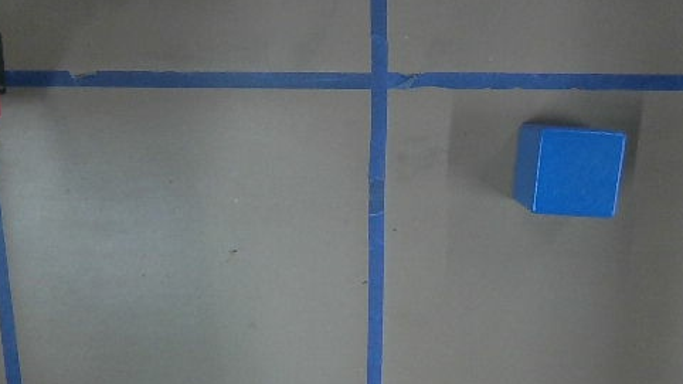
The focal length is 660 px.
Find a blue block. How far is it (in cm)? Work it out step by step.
Pixel: (567, 165)
Edges: (516, 166), (619, 176)
Span in pixels = √((619 − 516)² + (176 − 166)²) = 103 px
Real span ≈ 6.2 cm
Distance = focal length × real span / span in pixels = 660 × 6.2 / 103 = 39.7 cm
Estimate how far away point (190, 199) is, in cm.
42.6
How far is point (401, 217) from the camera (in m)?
0.432
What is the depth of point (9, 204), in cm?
42.4
